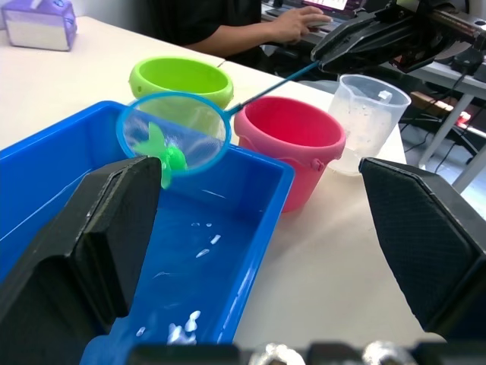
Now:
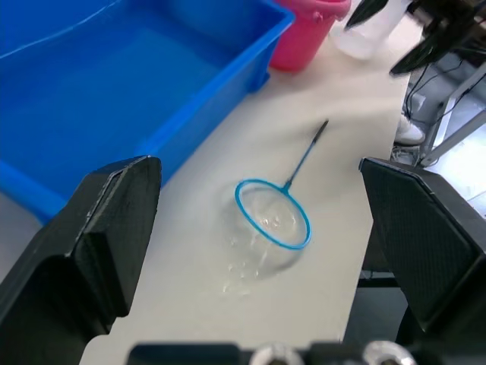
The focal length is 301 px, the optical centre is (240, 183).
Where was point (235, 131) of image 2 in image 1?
hidden
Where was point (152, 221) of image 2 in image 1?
on the gripper
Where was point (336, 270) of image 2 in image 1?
out of view
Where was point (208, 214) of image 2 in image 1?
out of view
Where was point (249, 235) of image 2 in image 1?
out of view
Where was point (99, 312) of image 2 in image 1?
on the gripper
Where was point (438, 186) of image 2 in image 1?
on the gripper
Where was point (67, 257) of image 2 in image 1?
on the gripper
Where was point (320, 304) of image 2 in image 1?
out of view
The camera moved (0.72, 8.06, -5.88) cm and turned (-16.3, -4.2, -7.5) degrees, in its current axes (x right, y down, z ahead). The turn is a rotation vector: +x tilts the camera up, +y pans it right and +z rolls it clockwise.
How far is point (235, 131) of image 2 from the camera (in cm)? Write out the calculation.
Same point in image 1: hidden, so can't triangulate
Estimated depth ≈ 30.8 cm
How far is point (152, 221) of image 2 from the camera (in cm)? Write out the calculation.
Same point in image 1: it moves with the camera, so can't triangulate
Estimated depth ≈ 9.1 cm
